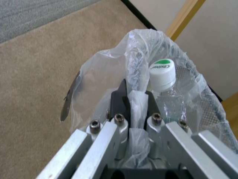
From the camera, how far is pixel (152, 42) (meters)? 0.148 meters
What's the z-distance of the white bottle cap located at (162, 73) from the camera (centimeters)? 14.7 centimeters
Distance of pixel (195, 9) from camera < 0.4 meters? No
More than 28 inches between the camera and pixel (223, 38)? Yes
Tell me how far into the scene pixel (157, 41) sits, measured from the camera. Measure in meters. 0.155 meters
